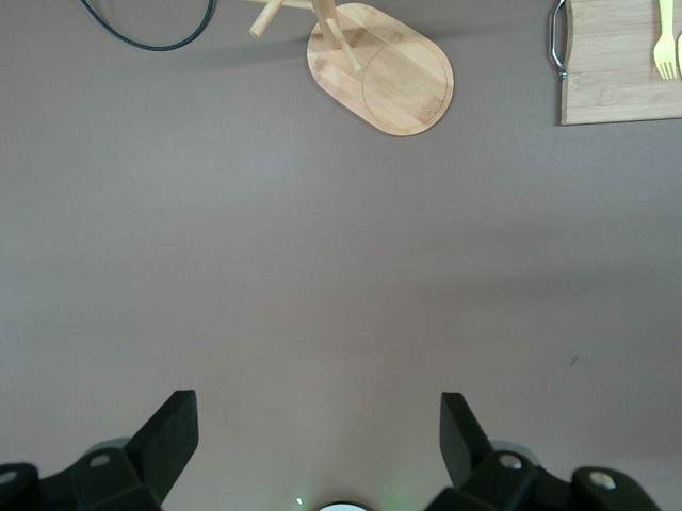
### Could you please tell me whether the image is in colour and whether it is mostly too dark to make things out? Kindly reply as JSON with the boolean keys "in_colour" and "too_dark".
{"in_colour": true, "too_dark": false}

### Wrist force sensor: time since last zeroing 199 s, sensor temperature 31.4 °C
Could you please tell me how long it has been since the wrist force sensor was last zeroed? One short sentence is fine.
It has been 199 s since the wrist force sensor was last zeroed.

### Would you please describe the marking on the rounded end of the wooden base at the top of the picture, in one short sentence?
It has a circular outline marked into its surface.

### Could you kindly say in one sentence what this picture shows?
A mostly bare grey surface is seen from above, with a wooden stand with pegs, part of a dark cable, and a wooden board with a fork on it along the top, and black gripper fingers at the bottom.

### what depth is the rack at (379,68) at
57.9 cm

